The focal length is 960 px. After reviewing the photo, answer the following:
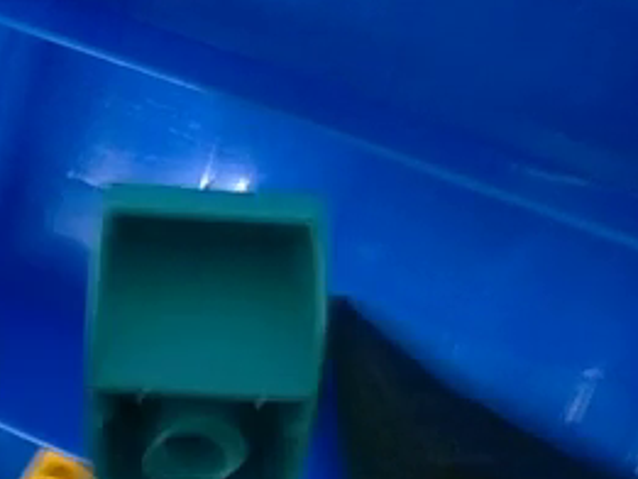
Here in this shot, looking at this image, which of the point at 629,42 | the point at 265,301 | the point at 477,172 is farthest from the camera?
the point at 629,42

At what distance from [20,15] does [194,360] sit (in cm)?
9.1

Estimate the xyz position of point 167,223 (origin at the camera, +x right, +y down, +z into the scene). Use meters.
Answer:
(-0.022, -0.002, 0.140)

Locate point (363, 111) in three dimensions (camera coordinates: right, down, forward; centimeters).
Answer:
(0.9, -2.8, 21.0)

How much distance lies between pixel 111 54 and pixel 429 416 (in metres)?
0.107

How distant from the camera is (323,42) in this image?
0.229m

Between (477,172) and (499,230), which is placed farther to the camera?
(499,230)

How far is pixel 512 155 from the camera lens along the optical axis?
0.228m

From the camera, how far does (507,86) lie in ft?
0.742

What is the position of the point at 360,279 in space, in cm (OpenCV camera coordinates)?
(0.9, 1.0, 24.1)

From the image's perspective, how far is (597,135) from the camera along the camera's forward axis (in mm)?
226

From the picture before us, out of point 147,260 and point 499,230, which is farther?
point 499,230

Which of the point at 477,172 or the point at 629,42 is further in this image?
the point at 629,42

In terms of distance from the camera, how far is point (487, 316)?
0.239 meters

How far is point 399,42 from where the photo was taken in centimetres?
22.7

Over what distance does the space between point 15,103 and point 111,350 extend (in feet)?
0.389

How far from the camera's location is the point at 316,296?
136 mm

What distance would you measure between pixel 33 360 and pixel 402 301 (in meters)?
0.091

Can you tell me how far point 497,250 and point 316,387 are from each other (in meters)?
0.112

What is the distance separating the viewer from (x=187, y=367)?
0.131 m

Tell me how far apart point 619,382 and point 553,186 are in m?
0.059

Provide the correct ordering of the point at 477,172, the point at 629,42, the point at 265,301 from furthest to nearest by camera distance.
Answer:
the point at 629,42 > the point at 477,172 > the point at 265,301

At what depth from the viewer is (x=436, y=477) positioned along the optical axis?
3.27 inches
